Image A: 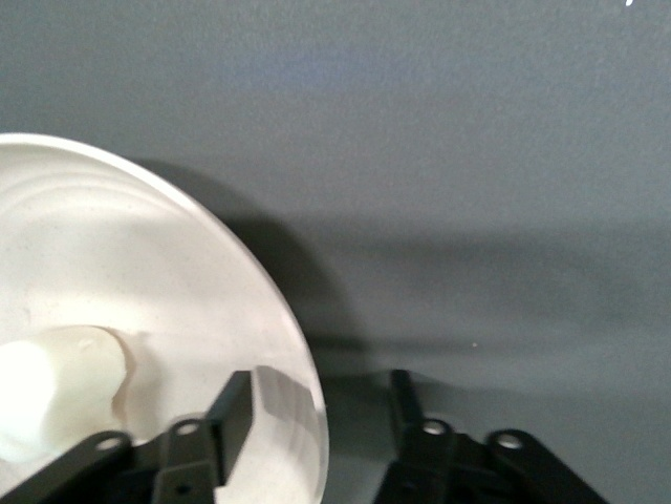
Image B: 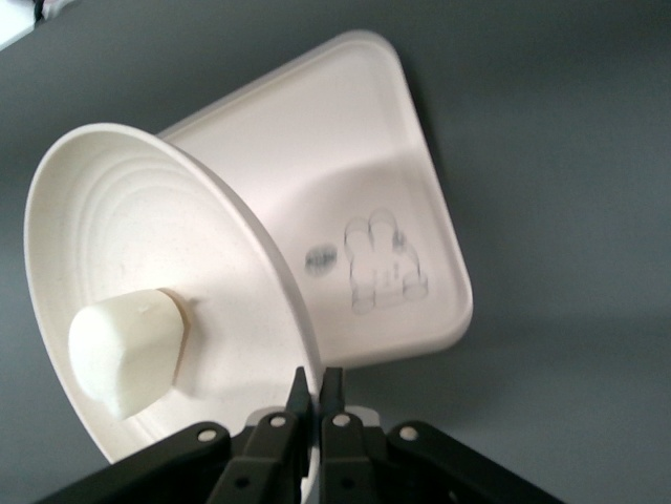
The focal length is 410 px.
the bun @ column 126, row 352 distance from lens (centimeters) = 18.9
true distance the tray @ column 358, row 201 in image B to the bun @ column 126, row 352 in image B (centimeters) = 17.6
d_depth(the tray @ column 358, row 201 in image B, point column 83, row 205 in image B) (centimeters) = 9.7
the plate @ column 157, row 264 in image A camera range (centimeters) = 15.3
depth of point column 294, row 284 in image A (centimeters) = 15.0
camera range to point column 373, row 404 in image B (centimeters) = 31.5
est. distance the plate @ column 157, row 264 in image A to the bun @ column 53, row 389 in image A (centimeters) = 5.7
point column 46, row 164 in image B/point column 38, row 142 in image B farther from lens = point column 38, row 142 in image B
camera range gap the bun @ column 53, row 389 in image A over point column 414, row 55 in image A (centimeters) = 2.6
